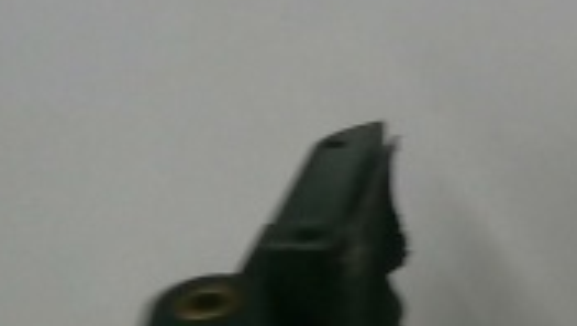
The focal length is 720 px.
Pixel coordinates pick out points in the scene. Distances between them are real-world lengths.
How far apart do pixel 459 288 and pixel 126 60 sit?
11.2 cm

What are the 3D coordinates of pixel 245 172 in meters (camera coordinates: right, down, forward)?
(-0.009, 0.002, 0.179)

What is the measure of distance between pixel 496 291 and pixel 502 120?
0.05 meters

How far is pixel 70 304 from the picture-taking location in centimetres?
16.9

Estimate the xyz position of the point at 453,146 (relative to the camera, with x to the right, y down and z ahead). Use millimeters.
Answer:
(40, -4, 171)

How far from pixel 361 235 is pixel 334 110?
0.349 ft

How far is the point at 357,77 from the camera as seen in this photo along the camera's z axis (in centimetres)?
18.8

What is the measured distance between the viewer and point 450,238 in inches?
6.19

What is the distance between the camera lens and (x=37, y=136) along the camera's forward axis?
0.651ft

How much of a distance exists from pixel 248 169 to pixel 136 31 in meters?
0.06

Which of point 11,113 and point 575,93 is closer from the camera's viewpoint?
point 575,93

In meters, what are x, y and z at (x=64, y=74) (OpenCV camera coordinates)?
(-0.058, -0.024, 0.210)

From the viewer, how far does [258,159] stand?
180mm

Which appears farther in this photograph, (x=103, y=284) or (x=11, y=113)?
(x=11, y=113)

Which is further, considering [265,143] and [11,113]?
[11,113]

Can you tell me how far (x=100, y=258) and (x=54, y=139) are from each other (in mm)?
39

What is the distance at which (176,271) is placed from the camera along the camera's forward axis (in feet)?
0.55

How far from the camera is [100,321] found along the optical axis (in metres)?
0.17

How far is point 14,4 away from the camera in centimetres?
22.9

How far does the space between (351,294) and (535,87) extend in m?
0.12

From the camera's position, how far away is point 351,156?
94 mm
